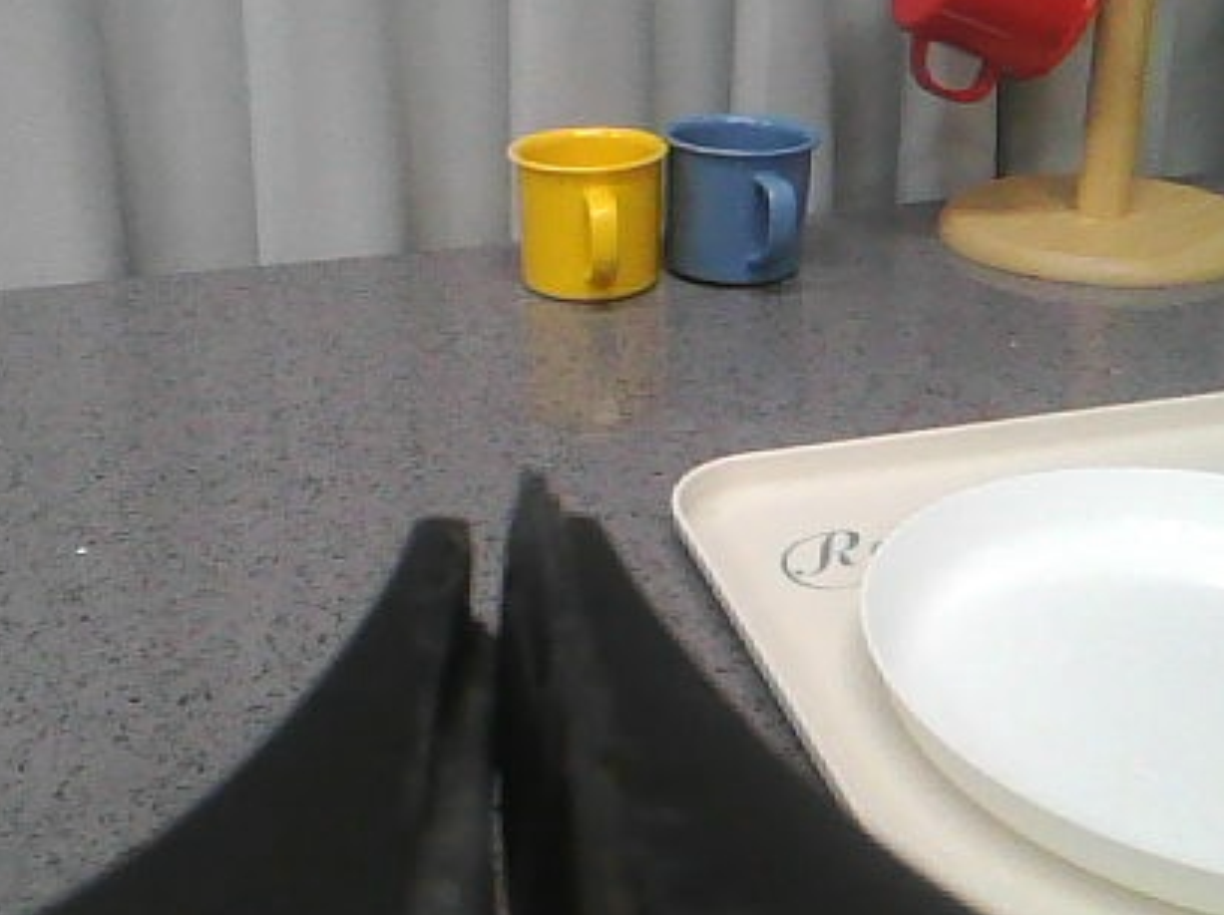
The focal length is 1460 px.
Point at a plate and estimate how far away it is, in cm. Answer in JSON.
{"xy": [1189, 680], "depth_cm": 39.3}
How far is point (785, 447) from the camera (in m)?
0.54
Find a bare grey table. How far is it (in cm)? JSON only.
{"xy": [7, 503], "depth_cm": 52.7}
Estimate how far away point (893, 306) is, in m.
0.68
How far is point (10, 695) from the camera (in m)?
0.42
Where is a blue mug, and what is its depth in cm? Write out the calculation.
Location: (740, 201)
Edge pixels: (668, 200), (806, 200)
Span in pixels = 806 - 668 = 138 px
True span ≈ 6.7 cm
Distance from the camera = focal length · true span / span in pixels = 1460 · 6.7 / 138 = 70.9 cm
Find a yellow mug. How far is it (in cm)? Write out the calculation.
Location: (588, 213)
Edge pixels: (519, 215), (662, 215)
Span in pixels = 662 - 519 = 143 px
True span ≈ 6.8 cm
Distance from the camera = focal length · true span / span in pixels = 1460 · 6.8 / 143 = 69.4 cm
